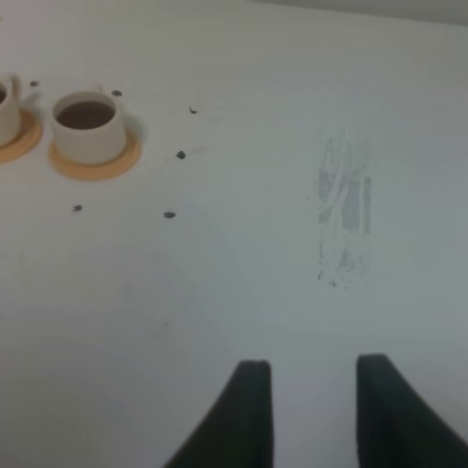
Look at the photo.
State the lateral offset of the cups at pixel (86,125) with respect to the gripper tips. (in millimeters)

Measured sideways from the fingers, the position of the cups at pixel (86,125) is 161mm to the left.

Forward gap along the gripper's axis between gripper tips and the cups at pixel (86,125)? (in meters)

Along the gripper's pointing direction, the cups at pixel (86,125) lies ahead of the fingertips by 0.404m.

